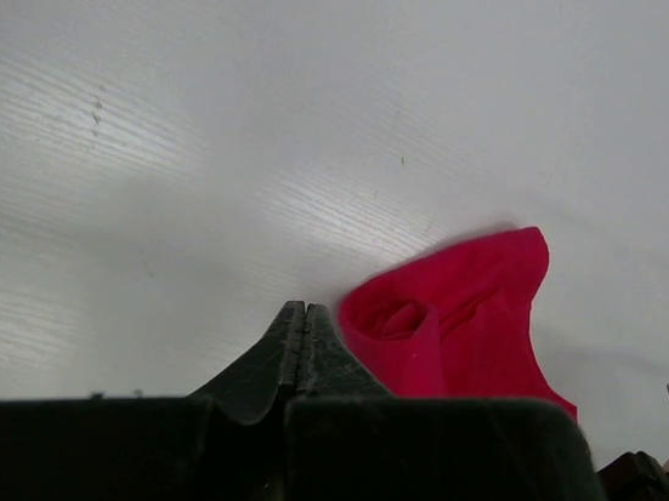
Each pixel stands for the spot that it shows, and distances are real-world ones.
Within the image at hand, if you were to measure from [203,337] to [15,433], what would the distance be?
255mm

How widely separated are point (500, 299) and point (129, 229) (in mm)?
247

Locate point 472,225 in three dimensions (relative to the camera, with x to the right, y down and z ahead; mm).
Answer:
(99, -18, 341)

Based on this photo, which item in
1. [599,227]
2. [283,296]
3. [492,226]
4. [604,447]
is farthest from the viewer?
[604,447]

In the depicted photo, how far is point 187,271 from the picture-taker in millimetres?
270

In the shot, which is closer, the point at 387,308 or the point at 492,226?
the point at 387,308

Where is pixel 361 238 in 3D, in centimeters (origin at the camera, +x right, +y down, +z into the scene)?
(1.7, -0.8, 30.9)

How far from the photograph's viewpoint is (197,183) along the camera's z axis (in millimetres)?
266

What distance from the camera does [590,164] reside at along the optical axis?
14.82 inches

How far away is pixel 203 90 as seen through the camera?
26.1cm

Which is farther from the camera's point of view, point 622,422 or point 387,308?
point 622,422

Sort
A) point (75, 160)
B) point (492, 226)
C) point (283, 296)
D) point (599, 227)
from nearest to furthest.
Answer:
1. point (75, 160)
2. point (283, 296)
3. point (492, 226)
4. point (599, 227)

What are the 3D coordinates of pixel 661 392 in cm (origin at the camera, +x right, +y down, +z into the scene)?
(31.0, 13.5, 44.9)

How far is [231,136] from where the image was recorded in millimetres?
270

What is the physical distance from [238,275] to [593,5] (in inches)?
12.85

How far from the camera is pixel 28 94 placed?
9.04 inches

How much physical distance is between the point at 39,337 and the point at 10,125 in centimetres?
10.9

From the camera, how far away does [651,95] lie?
1.286ft

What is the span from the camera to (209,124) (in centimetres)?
26.4

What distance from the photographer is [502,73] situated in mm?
333

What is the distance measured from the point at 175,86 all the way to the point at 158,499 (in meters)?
0.259

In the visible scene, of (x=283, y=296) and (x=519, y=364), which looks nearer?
(x=283, y=296)

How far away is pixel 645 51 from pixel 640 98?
0.119 ft
